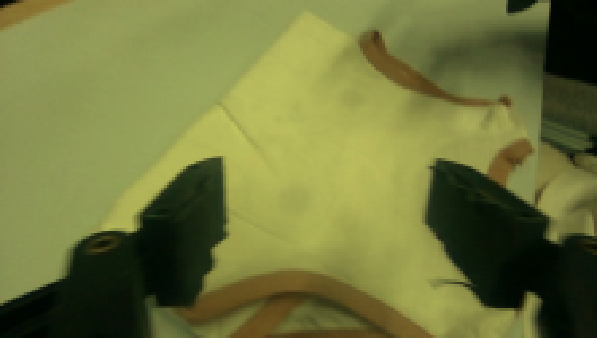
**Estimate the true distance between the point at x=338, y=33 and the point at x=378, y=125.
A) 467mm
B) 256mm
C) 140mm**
C

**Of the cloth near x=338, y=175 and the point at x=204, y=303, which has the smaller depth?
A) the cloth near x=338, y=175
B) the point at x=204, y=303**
B

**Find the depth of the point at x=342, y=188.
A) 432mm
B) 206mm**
B

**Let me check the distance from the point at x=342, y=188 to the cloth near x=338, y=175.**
11mm

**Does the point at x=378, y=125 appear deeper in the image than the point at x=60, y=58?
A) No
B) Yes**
A

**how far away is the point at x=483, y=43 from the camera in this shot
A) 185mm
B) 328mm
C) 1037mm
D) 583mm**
B

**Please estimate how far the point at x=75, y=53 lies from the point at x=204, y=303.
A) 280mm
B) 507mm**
A

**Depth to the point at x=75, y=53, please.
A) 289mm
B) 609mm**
A

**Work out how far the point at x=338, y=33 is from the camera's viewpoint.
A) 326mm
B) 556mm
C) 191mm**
A

